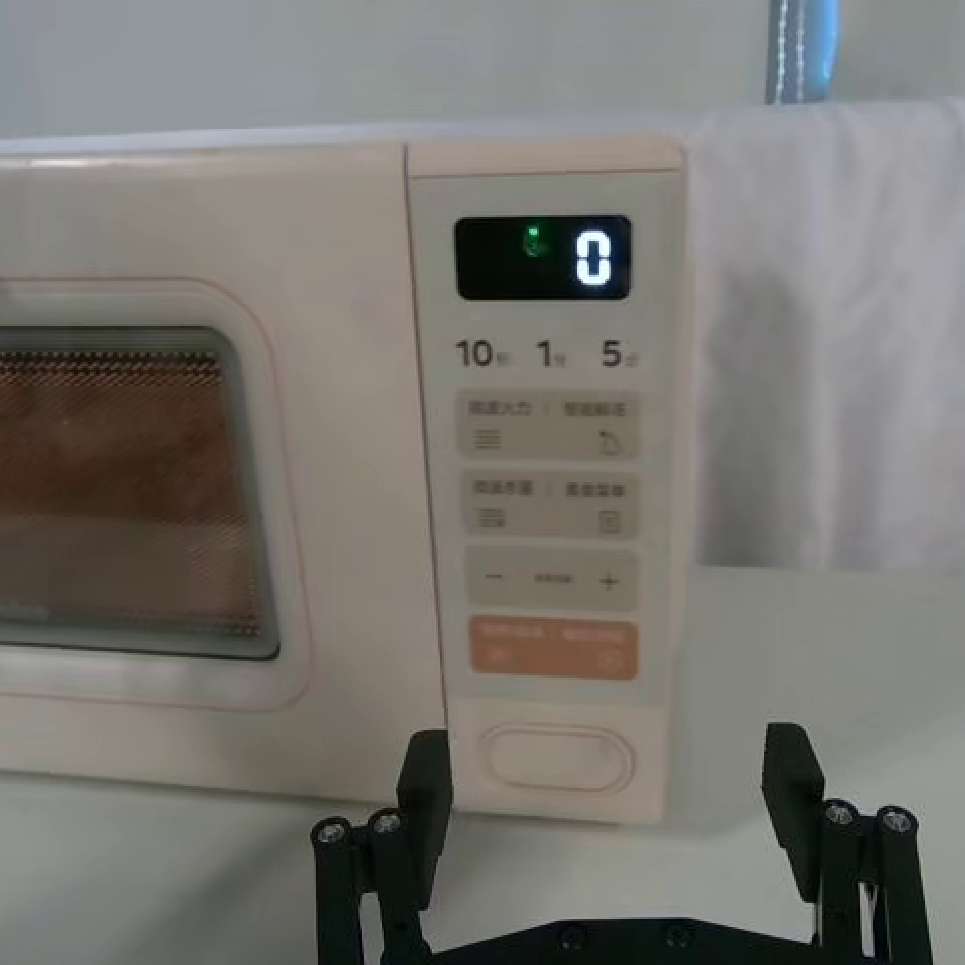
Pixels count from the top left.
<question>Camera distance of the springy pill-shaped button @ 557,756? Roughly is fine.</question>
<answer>29 cm</answer>
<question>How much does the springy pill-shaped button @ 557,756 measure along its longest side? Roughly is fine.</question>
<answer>6 cm</answer>
